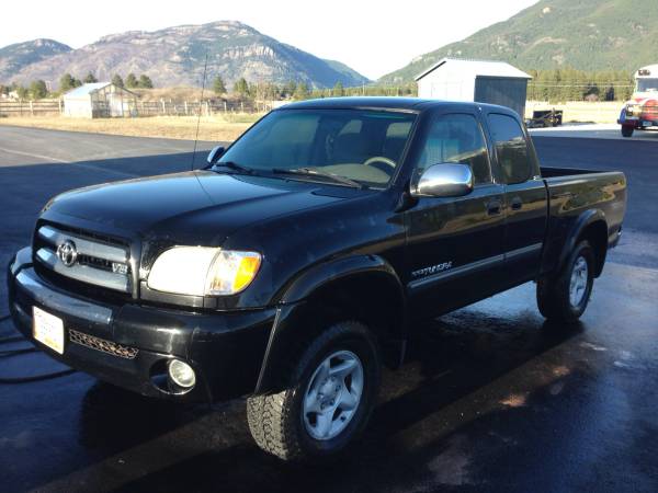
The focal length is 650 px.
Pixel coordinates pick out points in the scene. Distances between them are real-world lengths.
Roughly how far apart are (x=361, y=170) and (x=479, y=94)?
37.6 m

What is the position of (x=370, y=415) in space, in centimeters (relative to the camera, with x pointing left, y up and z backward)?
(-23, -95, -365)

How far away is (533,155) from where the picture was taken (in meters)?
5.23

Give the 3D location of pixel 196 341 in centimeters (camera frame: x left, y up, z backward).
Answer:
(57, -41, -278)

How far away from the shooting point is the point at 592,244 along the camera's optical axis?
6066 millimetres

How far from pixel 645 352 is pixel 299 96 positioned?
7140cm

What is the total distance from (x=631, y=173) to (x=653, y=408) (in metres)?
14.2

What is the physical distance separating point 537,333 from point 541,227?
1.05 metres

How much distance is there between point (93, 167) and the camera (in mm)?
16719

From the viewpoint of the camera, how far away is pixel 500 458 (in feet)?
11.5

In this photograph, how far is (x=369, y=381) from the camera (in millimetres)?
3588

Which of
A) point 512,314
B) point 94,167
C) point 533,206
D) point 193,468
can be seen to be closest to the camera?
point 193,468

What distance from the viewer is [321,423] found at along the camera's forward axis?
3.40 m

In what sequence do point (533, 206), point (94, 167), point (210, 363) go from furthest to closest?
point (94, 167), point (533, 206), point (210, 363)

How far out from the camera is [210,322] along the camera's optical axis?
2816 mm

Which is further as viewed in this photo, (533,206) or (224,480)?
(533,206)

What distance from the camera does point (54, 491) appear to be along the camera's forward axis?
3062 millimetres

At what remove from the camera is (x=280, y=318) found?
293 centimetres

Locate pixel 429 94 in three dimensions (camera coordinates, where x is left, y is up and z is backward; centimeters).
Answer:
(-677, 1025, -4372)

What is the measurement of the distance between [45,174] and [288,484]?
45.0 ft

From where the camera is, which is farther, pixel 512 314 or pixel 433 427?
pixel 512 314

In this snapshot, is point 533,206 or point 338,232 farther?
point 533,206

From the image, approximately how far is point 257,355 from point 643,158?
20950 mm
